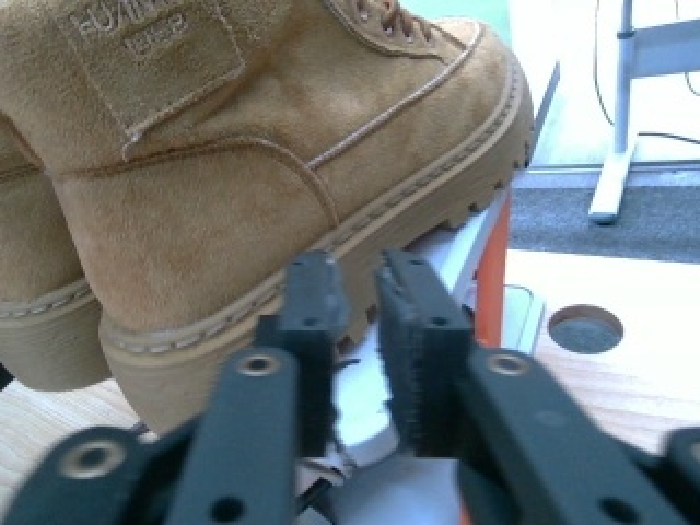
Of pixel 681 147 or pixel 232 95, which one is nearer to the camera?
pixel 232 95

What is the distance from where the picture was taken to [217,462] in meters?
0.054

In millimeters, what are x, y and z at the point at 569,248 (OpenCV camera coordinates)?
(597, -39, 1342)

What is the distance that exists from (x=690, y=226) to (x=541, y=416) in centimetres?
149.3

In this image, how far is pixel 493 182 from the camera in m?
0.224

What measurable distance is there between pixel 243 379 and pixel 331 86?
12.0 cm

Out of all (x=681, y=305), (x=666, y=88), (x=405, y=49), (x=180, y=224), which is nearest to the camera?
(x=180, y=224)

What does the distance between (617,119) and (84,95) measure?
169.3cm

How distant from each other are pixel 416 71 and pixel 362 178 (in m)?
0.057

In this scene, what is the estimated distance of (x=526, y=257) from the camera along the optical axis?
450 millimetres

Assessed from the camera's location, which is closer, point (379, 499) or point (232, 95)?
point (232, 95)

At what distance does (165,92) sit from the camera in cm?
12.0

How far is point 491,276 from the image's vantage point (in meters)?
0.253

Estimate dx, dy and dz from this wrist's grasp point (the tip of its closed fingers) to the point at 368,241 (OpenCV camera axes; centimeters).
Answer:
(0.6, -1.4, 6.2)

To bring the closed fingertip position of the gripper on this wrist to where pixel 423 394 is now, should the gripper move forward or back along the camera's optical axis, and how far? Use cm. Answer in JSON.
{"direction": "back", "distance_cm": 3.9}

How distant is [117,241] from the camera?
0.130 meters

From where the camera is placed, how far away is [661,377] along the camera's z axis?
324 millimetres

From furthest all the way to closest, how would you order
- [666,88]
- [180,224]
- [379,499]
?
[666,88]
[379,499]
[180,224]

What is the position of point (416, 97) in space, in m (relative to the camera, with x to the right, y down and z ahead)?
(0.026, -0.064, 0.187)

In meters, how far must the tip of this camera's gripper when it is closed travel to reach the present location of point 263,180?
0.051

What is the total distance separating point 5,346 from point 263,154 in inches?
5.56

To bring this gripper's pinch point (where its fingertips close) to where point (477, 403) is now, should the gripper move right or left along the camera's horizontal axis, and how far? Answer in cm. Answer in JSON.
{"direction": "right", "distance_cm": 1.7}

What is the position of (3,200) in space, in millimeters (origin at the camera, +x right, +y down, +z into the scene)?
(-126, -23, 163)

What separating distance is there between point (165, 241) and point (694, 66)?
1.661 meters

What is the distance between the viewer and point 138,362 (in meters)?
0.146

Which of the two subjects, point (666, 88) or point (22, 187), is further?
point (666, 88)

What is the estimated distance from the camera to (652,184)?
4.741 feet
